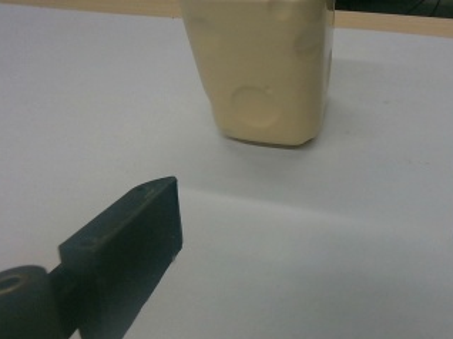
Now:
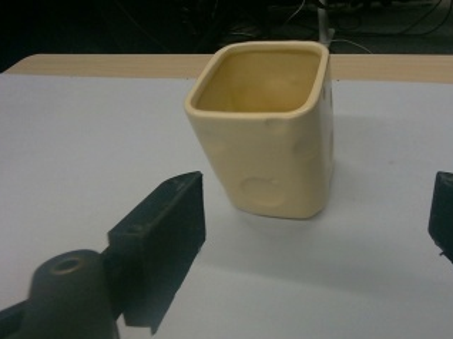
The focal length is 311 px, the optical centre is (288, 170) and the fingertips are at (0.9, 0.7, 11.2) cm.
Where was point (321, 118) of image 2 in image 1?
[325, 24]
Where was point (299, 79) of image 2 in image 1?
out of view
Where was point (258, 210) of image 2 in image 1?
[246, 133]
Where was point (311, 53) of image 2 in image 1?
out of view
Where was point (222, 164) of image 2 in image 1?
[213, 67]
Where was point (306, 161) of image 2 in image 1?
[306, 67]
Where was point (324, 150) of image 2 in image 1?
[323, 66]
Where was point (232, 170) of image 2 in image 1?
[223, 76]
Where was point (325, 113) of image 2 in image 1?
[328, 24]
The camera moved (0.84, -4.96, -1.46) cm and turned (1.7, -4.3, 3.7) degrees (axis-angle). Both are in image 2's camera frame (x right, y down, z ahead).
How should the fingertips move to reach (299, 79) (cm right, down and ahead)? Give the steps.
Same point in image 1: out of view, so can't triangulate
Depth by eye ≈ 23.0 cm
Right of the camera = (x - centre x) · depth / focal length = (299 - 288) · 23.0 / 311 = 0.8 cm
Down from the camera = (y - centre y) · depth / focal length = (79 - 170) · 23.0 / 311 = -6.7 cm
From the fingertips = (right, down, depth) - fingertips = (0.8, -6.7, 23.0) - (0.9, 0.7, 11.2) = (-0.1, -7.4, 11.8) cm
Would closing now pinch that exact spot? no
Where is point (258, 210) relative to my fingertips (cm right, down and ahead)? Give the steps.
Same point in image 1: (246, 133)
Lens distortion: small
With the camera's turn undone = (246, 133) rotated by (-1.7, 4.3, -3.7) degrees = (268, 145)
Shift in y = 145 - 210 = -65 px
Pixels from centre = 145 - 170 = -25 px
Depth = (focal length · move down - pixels from centre · move ahead) / shift = (311 · (-4.96) - (-25) · (-1.46)) / (-65) = (-1542.56 - 36.5) / (-65) = -1579.06 / (-65) = 24.3 cm
Right of the camera = (x - centre x) · depth / focal length = (258 - 288) · 24.3 / 311 = -2.3 cm
Down from the camera = (y - centre y) · depth / focal length = (210 - 170) · 24.3 / 311 = 3.1 cm
From the fingertips = (right, down, depth) - fingertips = (-2.3, 3.1, 24.3) - (0.9, 0.7, 11.2) = (-3.2, 2.4, 13.1) cm
Would closing now pinch that exact spot? no
